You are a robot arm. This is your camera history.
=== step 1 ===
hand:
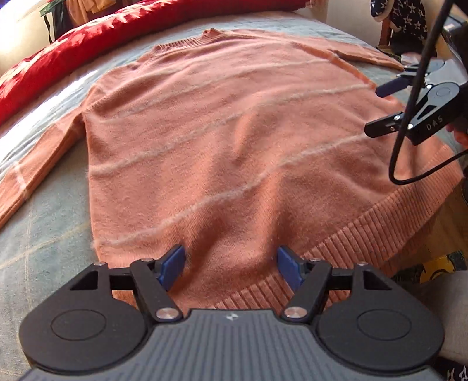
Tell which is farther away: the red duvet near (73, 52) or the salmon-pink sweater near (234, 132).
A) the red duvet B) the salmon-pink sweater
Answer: A
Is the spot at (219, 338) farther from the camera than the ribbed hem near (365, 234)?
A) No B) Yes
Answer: A
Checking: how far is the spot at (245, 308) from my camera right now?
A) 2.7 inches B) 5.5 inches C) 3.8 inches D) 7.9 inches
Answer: B
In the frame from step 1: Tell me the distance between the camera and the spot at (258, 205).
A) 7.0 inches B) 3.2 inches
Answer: A
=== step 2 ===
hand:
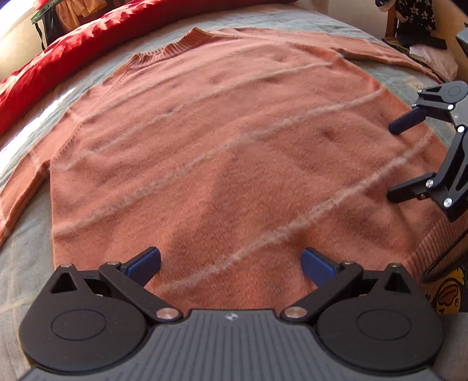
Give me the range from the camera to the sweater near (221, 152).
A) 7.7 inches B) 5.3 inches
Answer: A
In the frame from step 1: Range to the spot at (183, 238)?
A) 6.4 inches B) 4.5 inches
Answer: A
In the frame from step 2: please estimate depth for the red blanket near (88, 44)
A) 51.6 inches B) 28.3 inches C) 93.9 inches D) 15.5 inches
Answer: D
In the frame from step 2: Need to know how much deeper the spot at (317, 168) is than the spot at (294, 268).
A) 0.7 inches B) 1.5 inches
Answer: B
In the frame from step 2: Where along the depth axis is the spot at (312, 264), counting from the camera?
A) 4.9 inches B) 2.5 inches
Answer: A
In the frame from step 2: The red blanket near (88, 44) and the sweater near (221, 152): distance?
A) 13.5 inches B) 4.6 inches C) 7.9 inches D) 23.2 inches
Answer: D
